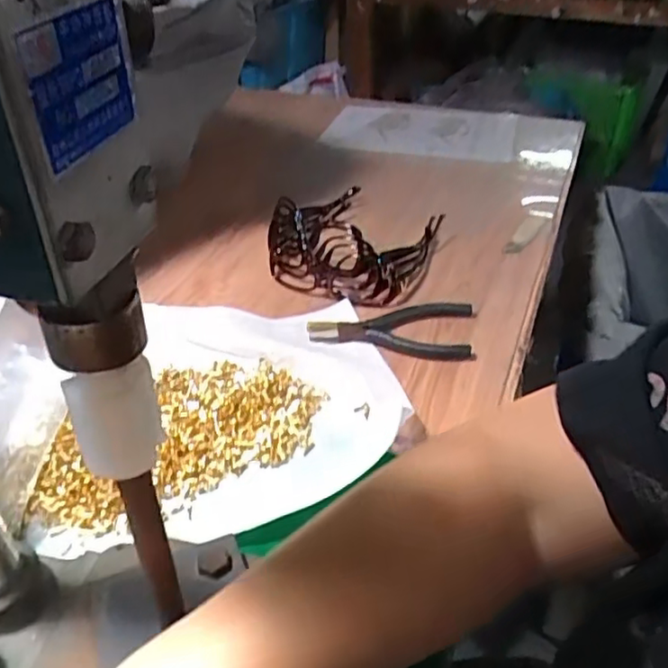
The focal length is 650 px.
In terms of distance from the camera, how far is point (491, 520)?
0.916 feet

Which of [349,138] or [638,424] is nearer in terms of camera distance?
[638,424]

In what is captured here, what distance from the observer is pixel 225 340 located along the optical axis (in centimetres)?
55.6

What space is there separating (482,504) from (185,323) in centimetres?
34.4

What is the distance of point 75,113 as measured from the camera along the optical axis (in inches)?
6.33

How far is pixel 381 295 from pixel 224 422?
0.225 meters

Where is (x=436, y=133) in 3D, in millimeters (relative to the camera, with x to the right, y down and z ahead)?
(164, -322, 1038)

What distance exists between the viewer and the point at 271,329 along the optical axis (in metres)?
0.578

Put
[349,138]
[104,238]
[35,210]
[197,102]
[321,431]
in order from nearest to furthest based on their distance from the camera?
[35,210] → [104,238] → [321,431] → [197,102] → [349,138]

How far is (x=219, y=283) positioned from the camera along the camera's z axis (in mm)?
662

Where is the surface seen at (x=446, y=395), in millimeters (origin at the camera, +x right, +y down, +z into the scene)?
(92, 50, 528)

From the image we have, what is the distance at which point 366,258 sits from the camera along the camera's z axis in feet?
2.112

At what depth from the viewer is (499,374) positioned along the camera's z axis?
546 millimetres

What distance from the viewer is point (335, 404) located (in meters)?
0.507

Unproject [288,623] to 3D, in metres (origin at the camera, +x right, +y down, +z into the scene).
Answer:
(-0.017, 0.107, 0.238)

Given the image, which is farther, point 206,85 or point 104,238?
point 206,85

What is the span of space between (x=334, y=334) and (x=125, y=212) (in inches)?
15.44

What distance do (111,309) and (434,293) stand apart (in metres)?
0.476

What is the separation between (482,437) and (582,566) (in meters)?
0.070

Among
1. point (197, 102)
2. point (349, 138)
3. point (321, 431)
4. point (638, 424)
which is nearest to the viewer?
point (638, 424)

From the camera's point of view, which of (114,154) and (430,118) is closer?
(114,154)

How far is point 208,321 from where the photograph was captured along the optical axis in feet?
1.861

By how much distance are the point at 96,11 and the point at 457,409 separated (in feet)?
1.358
